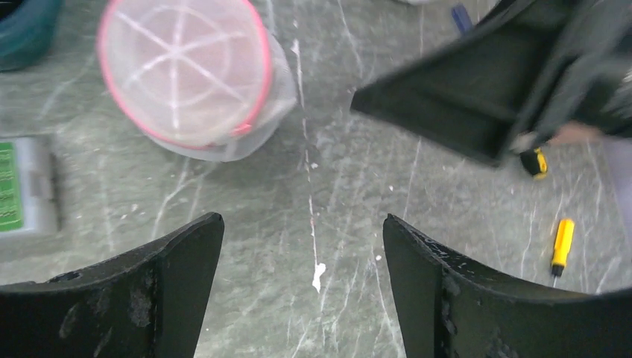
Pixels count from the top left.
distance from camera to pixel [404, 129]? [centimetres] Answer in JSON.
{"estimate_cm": 16.7}
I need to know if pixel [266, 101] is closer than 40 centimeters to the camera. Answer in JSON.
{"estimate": true}
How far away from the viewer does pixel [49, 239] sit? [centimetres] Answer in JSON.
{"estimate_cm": 30.1}
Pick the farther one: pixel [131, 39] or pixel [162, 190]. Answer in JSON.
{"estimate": "pixel [162, 190]"}
